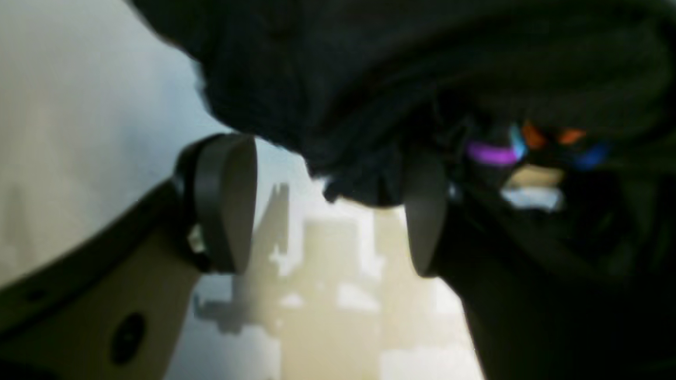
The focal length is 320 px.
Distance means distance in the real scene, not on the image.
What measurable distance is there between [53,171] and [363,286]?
250 millimetres

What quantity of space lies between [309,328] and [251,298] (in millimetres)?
43

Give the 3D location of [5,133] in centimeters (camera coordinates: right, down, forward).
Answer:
(-26.8, -4.5, 24.4)

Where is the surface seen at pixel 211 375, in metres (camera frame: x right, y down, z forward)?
(-0.088, 0.128, 0.217)

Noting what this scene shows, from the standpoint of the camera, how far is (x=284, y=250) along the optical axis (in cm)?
20.8

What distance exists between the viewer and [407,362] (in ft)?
0.642

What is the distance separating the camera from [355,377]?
20.1 cm

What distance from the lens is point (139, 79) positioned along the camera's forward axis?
0.225 meters

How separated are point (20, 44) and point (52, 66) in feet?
0.125

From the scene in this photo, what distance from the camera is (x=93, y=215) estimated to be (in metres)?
0.232

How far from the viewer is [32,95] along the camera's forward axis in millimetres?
240

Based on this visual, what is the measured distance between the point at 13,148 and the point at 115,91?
4.12 inches

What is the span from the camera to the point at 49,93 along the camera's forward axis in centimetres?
23.7

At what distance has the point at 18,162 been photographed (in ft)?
0.793

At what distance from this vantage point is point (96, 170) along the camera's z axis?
23.2 cm

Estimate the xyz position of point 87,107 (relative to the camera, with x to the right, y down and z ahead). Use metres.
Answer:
(-0.190, -0.063, 0.233)

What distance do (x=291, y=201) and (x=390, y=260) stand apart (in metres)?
0.073

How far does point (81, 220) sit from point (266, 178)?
152 millimetres
